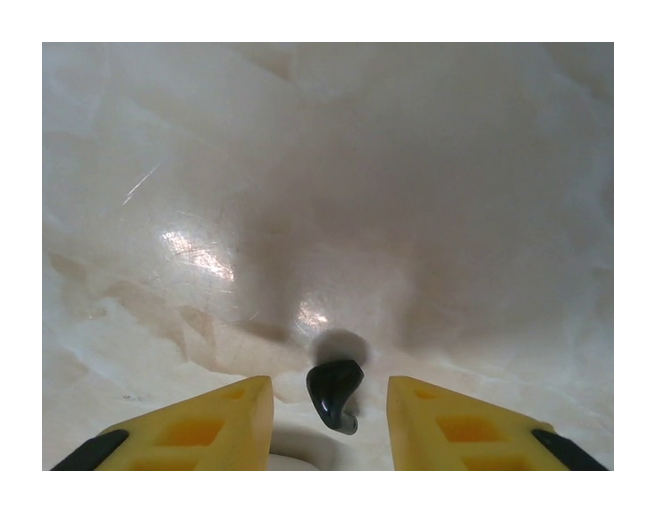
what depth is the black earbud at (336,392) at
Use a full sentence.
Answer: The black earbud at (336,392) lies at roughly 10.0 centimetres from the camera.
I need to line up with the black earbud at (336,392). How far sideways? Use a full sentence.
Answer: The side-to-side move that centers the gripper on the black earbud at (336,392) is 0.2 centimetres right.
